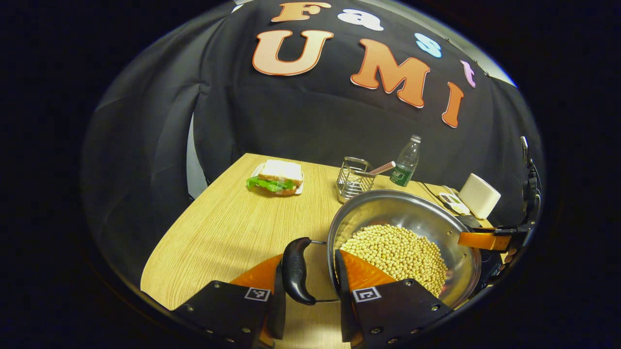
what is distance of the wooden table seen at [228, 228] to the camera
A) 5 inches B) 32 inches C) 9 inches D) 17 inches
C)
Could you estimate how far the sandwich seen at [276, 179] is from the camera?
A) 13 inches B) 24 inches
A)
In this picture, how far from the camera is the steel pot seen at [403, 208]?
A) 9 inches B) 5 inches
A)
